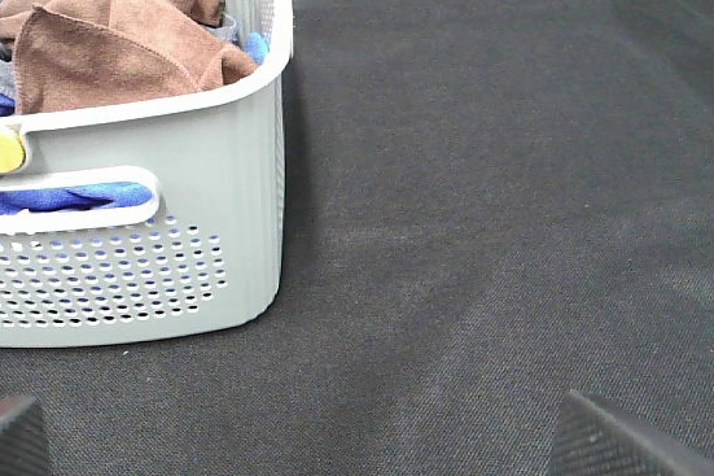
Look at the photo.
- Looking at a transparency of this image from its reverse side, is the basket at (239,160) to the left or right?
a: right
b: left
- a
- To get the towel at (109,56) out of the picture by the shortest sideways route, do I slide it left or right?
a: right
b: left
- b
- If the basket at (239,160) were dragged vertically to the bottom of the photo, would the bottom-right quarter contain it?
a: yes
b: no
- b
